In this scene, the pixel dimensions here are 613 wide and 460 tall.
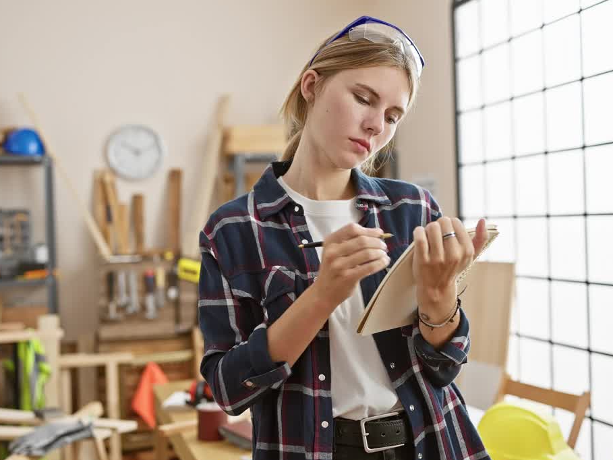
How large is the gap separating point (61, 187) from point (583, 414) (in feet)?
11.9

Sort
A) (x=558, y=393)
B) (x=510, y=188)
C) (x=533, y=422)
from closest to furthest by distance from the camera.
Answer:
(x=533, y=422)
(x=558, y=393)
(x=510, y=188)

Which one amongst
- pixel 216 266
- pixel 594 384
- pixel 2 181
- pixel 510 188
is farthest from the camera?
pixel 2 181

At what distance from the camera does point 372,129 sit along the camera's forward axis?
3.42 ft

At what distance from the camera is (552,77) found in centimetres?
334

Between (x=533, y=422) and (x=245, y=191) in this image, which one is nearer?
(x=533, y=422)

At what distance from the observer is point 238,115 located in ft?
15.8

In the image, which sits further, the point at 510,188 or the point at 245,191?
the point at 245,191

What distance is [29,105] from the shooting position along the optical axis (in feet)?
14.3

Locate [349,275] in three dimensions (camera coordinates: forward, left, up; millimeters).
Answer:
(903, -61, -64)

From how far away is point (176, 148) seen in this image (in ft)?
15.5

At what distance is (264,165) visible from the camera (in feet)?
16.1

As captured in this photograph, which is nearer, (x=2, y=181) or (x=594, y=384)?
(x=594, y=384)

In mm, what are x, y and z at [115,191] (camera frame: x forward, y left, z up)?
(4576, 1362, 272)

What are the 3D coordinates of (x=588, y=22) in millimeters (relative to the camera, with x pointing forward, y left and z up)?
(3084, -1372, 1009)

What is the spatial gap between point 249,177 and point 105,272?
1.24 m

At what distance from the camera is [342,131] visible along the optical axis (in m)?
1.05

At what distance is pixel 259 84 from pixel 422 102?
4.16 feet

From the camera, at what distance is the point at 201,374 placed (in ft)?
3.54

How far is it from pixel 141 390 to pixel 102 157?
66.6 inches

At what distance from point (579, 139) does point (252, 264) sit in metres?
2.58

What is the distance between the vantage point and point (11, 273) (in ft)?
13.4

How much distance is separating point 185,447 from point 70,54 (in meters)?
3.34
